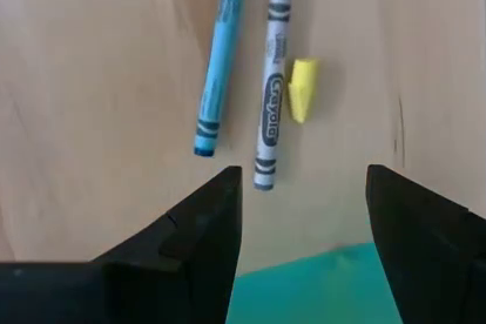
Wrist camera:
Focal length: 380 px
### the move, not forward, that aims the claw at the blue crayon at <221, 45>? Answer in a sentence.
3.0 centimetres left and 3.3 centimetres up should do it.

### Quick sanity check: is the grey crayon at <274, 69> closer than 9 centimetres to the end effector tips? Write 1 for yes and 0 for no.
1

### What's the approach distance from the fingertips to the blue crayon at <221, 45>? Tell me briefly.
About 4.6 centimetres along the axis.

